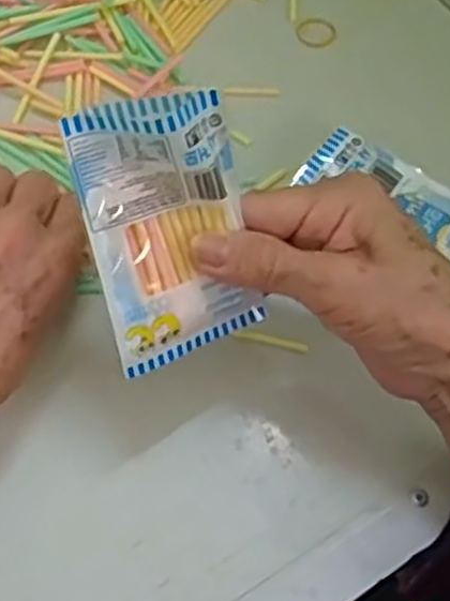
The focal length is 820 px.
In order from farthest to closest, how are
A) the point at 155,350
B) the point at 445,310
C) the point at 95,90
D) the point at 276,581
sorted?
the point at 95,90, the point at 276,581, the point at 155,350, the point at 445,310

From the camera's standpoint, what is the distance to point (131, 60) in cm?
45.0

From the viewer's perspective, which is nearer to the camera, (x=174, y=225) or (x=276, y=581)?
(x=174, y=225)

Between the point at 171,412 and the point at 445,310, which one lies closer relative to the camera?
the point at 445,310

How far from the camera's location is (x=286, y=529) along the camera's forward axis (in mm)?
359

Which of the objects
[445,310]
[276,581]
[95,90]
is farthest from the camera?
[95,90]

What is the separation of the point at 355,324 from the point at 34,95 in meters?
0.239

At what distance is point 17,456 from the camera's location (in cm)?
36.6

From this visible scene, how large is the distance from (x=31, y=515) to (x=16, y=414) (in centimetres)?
4.4

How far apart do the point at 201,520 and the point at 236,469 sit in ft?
0.084

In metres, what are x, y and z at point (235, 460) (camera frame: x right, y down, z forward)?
(0.004, 0.069, 0.368)

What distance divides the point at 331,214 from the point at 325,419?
0.361ft

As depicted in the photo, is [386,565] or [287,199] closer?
[287,199]

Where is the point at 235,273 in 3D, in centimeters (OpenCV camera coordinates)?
(0.4, -1.0, 30.8)

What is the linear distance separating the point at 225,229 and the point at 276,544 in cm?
13.7

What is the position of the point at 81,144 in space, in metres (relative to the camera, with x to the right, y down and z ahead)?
(-0.051, -0.055, 0.284)

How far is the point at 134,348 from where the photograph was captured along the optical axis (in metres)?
0.316

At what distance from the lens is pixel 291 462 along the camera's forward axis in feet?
1.209

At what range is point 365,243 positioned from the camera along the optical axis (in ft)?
0.993

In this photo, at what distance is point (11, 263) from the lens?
325 mm

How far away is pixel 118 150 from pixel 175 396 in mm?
129

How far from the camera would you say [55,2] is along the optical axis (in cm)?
45.9

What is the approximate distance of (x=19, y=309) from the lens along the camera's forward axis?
1.063 ft
